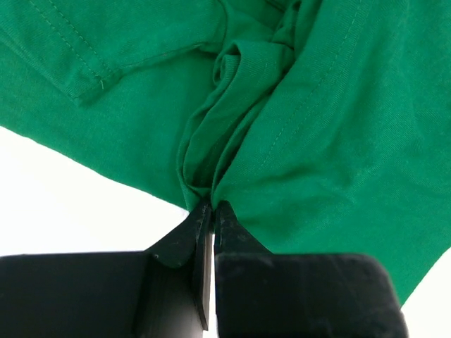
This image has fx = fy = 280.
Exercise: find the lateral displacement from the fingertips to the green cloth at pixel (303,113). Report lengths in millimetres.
Best guess: 39 millimetres to the right.
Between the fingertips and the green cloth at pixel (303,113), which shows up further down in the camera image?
The fingertips are further down in the camera image.
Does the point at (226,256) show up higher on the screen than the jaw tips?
No.
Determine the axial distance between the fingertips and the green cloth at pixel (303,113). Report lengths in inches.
Around 0.6 inches forward.
